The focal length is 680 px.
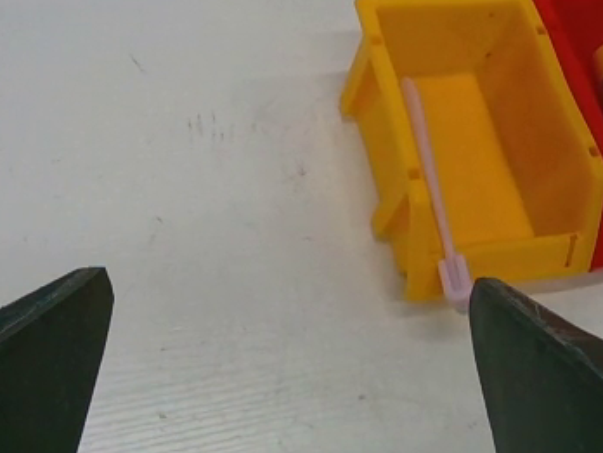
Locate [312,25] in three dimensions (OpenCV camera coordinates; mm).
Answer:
(8, -146, 491)

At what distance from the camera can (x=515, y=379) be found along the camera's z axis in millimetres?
116

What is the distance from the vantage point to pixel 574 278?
441mm

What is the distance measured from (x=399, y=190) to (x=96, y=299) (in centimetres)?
25.4

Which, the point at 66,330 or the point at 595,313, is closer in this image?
the point at 66,330

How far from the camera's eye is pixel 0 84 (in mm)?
433

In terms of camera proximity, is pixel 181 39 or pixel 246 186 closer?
pixel 246 186

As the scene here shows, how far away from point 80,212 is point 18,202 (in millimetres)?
37

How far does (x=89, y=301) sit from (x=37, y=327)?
0.025m

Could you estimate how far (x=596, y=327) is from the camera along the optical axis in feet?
1.411

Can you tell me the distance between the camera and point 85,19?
1.516 ft

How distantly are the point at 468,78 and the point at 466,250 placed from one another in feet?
0.514

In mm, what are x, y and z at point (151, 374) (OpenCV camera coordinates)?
(-82, 80, 376)

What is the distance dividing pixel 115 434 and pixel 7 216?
0.466 feet

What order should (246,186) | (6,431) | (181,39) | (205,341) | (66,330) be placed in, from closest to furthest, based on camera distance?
(6,431)
(66,330)
(205,341)
(246,186)
(181,39)

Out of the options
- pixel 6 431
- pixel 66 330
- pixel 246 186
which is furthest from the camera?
pixel 246 186

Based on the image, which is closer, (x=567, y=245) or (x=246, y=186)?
(x=567, y=245)

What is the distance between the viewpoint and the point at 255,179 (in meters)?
0.434

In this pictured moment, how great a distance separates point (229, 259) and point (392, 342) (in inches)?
4.27

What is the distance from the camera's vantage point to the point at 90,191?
0.413 m

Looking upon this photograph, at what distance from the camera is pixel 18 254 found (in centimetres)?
39.0

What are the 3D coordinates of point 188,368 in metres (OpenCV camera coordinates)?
(-0.063, 0.078, 0.380)

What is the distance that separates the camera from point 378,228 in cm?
42.3
